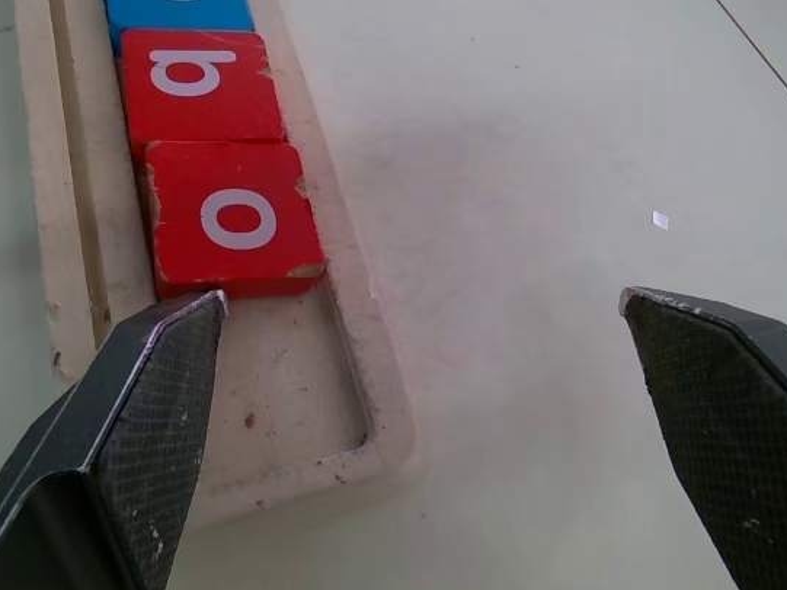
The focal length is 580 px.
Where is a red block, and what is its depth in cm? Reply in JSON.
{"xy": [232, 218], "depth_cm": 11.1}
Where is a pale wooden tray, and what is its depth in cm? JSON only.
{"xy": [313, 407], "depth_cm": 10.9}
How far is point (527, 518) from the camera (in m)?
0.113
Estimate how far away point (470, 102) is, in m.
0.164
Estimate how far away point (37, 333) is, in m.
0.102
